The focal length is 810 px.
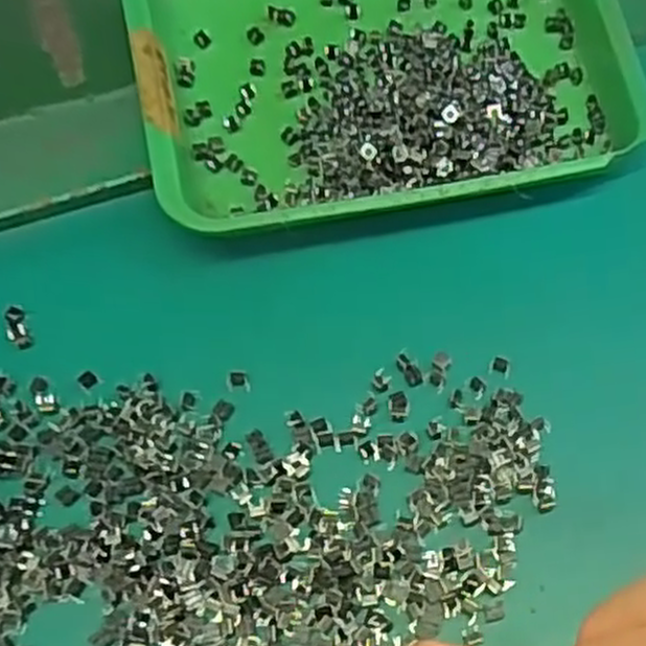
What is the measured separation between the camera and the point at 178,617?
0.281 meters

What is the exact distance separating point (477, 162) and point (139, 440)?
0.599ft

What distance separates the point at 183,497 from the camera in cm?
30.5

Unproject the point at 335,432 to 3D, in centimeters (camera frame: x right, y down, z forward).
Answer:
(0.5, 4.2, 31.5)

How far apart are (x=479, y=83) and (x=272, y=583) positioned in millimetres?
243

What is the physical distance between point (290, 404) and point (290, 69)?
16.2 cm

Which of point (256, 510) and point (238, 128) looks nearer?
point (256, 510)

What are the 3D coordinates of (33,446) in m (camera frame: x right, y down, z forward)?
(-0.107, 0.048, 0.324)

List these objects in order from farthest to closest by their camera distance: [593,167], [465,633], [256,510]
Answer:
[593,167] → [256,510] → [465,633]

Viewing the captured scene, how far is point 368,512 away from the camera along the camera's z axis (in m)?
0.295

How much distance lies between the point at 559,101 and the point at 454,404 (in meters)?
0.162

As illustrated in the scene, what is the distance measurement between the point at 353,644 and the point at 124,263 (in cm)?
18.5

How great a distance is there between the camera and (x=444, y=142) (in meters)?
0.370

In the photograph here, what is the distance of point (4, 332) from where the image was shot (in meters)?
0.354

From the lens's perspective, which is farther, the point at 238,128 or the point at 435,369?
the point at 238,128

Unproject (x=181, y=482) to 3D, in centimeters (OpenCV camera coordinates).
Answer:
(-5.2, 6.0, 30.8)

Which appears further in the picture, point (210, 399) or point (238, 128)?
point (238, 128)

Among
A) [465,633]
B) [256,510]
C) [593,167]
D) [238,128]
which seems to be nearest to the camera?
[465,633]

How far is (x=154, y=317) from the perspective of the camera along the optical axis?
34.9 centimetres

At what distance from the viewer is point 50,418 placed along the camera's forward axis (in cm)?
33.1

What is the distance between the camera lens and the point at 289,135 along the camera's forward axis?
38.5 centimetres

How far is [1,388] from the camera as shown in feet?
1.116

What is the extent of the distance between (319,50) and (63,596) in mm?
262
